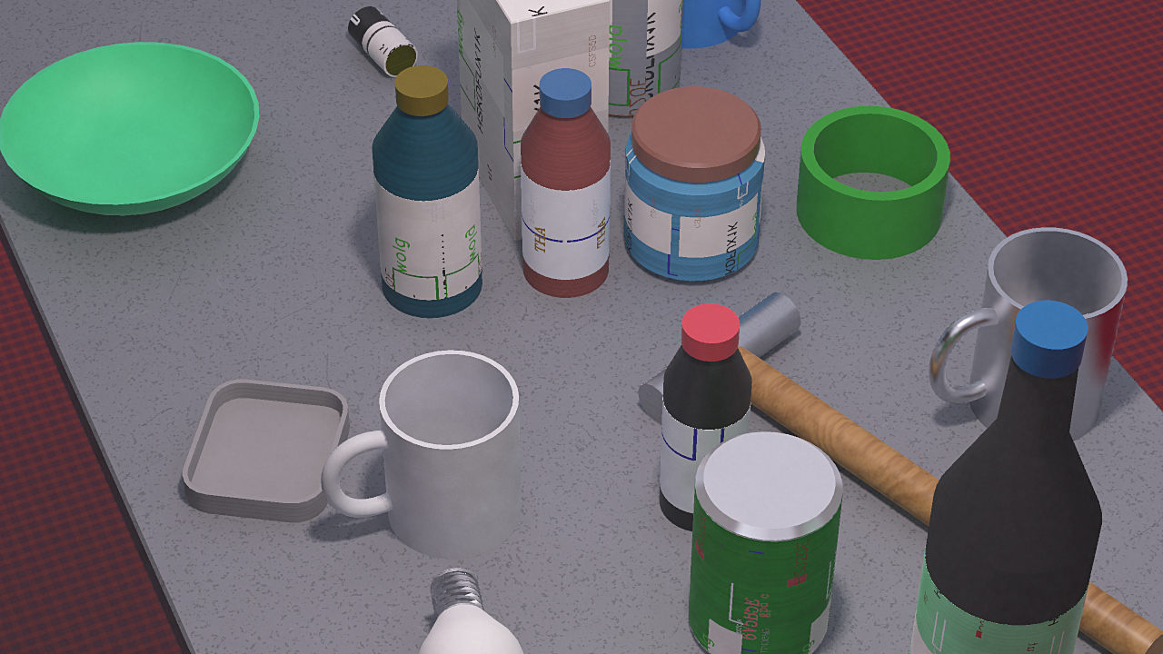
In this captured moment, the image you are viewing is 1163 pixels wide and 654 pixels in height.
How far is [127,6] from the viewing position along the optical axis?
169.1cm

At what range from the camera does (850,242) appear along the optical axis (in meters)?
1.50

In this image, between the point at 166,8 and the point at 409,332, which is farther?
the point at 166,8

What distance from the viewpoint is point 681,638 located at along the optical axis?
128.6cm

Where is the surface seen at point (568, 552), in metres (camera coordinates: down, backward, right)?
(0.123, -1.329, -0.007)

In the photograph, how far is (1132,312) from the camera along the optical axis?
2491mm

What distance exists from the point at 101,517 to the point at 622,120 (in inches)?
35.04

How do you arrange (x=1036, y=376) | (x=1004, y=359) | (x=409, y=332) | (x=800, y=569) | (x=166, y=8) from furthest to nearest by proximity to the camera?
(x=166, y=8)
(x=409, y=332)
(x=1004, y=359)
(x=800, y=569)
(x=1036, y=376)

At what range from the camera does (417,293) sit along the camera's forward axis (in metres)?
1.45

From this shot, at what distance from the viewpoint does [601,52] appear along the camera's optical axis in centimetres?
143.9

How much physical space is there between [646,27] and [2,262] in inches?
46.80

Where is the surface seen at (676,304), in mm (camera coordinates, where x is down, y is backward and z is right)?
(-13, -1473, 57)

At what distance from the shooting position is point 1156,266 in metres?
2.54

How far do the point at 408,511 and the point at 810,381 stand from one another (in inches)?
10.34

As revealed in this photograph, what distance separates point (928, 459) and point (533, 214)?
272 millimetres

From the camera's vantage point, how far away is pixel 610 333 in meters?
1.45

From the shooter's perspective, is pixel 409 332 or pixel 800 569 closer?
pixel 800 569
